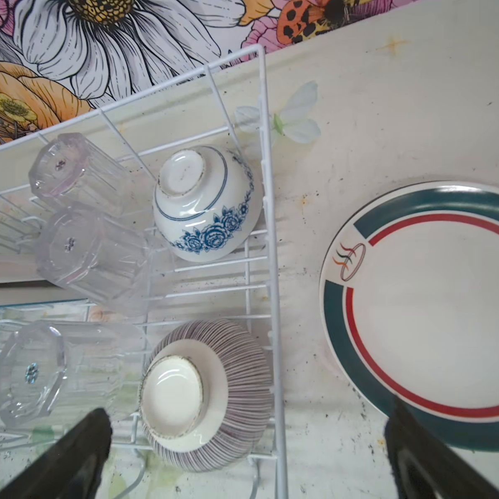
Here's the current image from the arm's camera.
From the camera's view, to reach the teal-and-red-rimmed plate at 472,317, which way must the small logo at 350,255 travel horizontally? -> right
Relative to the blue-and-white floral bowl at 209,192, is the teal-and-red-rimmed plate at 472,317 up or down in the image? -> down
Relative position in the image: is the blue-and-white floral bowl at 209,192 right or left of the teal-and-red-rimmed plate at 472,317? -> left
would the gripper's fingertips end up beyond the blue-and-white floral bowl at 209,192 after going 300 millimeters forward? Answer yes or no. -> yes
